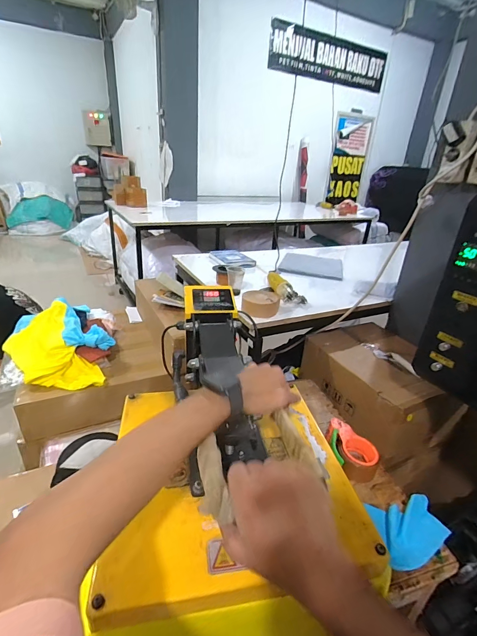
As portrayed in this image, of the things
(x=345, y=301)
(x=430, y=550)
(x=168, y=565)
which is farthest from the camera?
(x=345, y=301)

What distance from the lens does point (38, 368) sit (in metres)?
1.033

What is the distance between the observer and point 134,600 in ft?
1.201

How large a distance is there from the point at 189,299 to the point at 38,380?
24.12 inches

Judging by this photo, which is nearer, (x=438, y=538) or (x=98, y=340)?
(x=438, y=538)

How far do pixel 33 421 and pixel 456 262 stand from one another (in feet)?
3.965

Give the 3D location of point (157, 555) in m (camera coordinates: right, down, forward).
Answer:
(-0.103, 0.304, 0.408)

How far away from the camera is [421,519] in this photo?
63.5 cm

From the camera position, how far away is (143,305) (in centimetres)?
146.3

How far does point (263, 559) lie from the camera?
0.279 metres

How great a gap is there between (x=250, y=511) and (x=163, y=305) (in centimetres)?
103.9

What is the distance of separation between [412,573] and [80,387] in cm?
96.1

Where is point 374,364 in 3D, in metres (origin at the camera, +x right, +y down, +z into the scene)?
(0.438, 0.148, 1.023)

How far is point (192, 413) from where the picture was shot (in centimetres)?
37.1

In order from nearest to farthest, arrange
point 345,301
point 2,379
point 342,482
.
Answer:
point 342,482 < point 2,379 < point 345,301

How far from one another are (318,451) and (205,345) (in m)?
0.306

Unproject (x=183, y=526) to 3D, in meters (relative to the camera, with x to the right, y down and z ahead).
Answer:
(-0.077, 0.289, 0.440)

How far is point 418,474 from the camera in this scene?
101.2 centimetres

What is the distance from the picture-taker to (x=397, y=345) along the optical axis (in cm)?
115.7

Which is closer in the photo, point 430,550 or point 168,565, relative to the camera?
point 168,565

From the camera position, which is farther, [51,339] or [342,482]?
[51,339]

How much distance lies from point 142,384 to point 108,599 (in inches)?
29.49

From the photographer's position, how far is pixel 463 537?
90.9 centimetres
